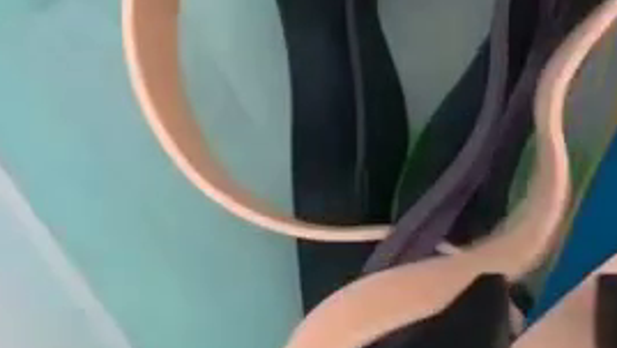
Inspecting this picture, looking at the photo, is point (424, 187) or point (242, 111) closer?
point (424, 187)

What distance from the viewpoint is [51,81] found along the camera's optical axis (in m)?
0.165

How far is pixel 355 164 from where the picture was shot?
13.8 centimetres

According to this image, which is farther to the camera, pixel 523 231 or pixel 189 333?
pixel 189 333

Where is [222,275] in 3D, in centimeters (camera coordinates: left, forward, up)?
(1.7, 16.4, -2.1)

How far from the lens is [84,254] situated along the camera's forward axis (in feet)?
0.557

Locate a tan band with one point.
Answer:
[551, 167]

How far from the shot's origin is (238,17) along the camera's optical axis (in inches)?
6.08

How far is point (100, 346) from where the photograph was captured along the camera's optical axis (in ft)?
0.566

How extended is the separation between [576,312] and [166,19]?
0.268ft

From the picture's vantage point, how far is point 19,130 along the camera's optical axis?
168 millimetres

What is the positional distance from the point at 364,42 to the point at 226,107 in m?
0.034

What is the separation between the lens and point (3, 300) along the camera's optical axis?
17.5 cm

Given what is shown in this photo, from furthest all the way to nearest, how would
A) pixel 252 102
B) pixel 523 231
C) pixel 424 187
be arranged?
pixel 252 102, pixel 424 187, pixel 523 231

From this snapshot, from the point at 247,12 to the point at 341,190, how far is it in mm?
42

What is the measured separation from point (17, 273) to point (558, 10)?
125 millimetres

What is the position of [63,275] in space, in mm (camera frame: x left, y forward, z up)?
(50, 171, -21)

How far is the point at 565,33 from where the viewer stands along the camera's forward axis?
11.6 cm
